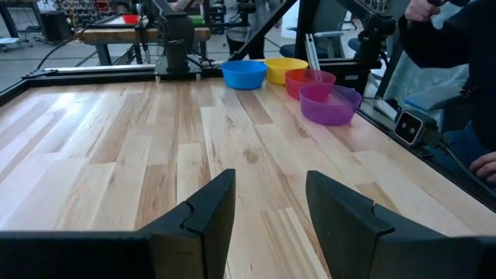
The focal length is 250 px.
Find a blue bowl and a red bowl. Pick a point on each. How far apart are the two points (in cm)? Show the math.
Blue bowl: at (240, 77), depth ~ 62.7 cm
Red bowl: at (297, 74), depth ~ 60.9 cm
Gap across the image ~ 13.8 cm
Depth gap = 62.7 - 60.9 = 1.8 cm
Total distance = sqrt(gap across the image**2 + depth gap**2) = sqrt(13.8**2 + 1.8**2) = 13.9 cm
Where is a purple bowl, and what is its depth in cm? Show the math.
Position in the image: (324, 113)
Edge pixels: (301, 104), (359, 104)
Size in pixels = 359 - 301 = 58 px
Actual size ~ 10.5 cm
Distance from the camera = focal length * actual size / size in pixels = 250 * 10.5 / 58 = 45.3 cm
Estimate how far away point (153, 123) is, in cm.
47.8
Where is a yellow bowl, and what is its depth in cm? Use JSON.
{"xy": [277, 73], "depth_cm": 66.0}
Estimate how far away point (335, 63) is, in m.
0.710
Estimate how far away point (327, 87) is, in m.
0.543
